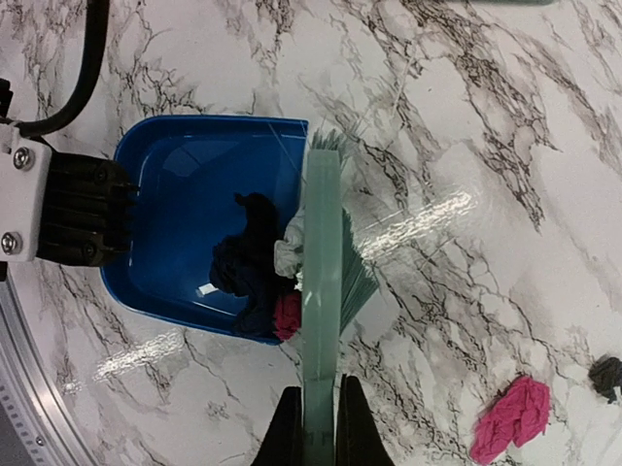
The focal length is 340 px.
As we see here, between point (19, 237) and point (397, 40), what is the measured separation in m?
0.221

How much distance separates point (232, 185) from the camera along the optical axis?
19.3 centimetres

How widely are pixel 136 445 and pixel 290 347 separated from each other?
0.512 ft

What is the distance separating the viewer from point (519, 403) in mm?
162

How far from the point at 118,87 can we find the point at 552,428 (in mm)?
408

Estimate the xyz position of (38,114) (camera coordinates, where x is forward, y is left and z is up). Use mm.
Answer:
(219, 233, 102)

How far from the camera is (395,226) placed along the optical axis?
18.4cm

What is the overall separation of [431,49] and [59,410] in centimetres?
40.6

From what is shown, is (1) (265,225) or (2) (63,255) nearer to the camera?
(2) (63,255)

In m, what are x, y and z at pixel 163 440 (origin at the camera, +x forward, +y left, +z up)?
(0.198, 0.102, -0.154)

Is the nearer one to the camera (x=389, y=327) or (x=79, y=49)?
(x=389, y=327)

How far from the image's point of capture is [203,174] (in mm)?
195

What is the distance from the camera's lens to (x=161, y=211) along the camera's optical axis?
7.77 inches

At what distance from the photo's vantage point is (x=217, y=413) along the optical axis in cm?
19.3

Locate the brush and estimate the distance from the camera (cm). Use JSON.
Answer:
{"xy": [320, 291], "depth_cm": 8.2}

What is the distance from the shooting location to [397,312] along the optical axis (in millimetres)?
183

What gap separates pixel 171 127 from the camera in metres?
0.188

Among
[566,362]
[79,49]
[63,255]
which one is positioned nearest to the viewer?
[63,255]
